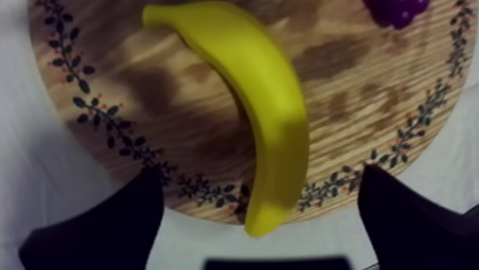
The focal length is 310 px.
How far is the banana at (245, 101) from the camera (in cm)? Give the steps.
Physical size ≈ 13.3 cm
Endpoints: (196, 2), (296, 203)
Size in the image = √((296 - 196)² + (203 - 2)²) = 225 px
Distance from the camera = focal length · physical size / size in the image = 310 · 13.3 / 225 = 18.3 cm
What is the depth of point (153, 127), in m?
0.191
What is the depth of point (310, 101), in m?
0.211
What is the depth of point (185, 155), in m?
0.201
